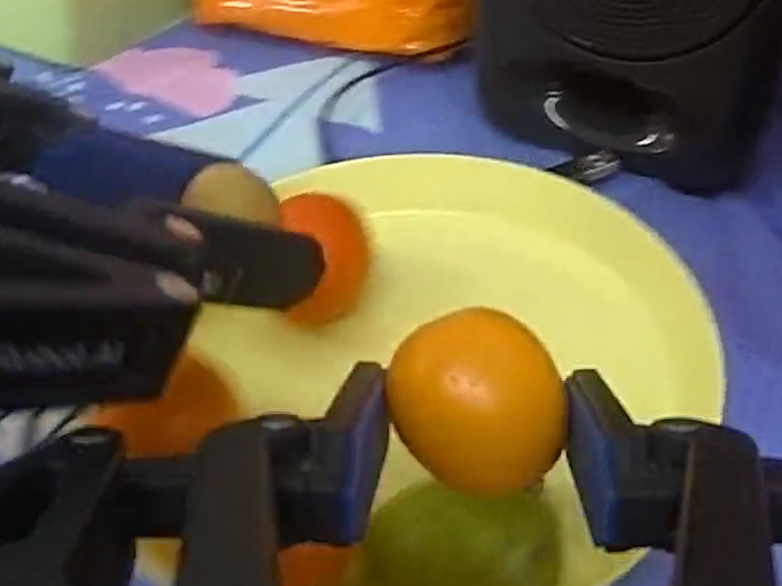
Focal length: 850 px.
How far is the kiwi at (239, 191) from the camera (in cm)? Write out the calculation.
True size: about 2.2 cm
Endpoints: (191, 180), (278, 200)
Size in pixels = sqrt((278 - 191)^2 + (200 - 180)^2) = 89 px
Depth = focal length * true size / size in pixels = 850 * 2.2 / 89 = 21.0 cm
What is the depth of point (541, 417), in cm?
12.2
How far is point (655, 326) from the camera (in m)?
0.258
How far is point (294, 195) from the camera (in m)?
0.273
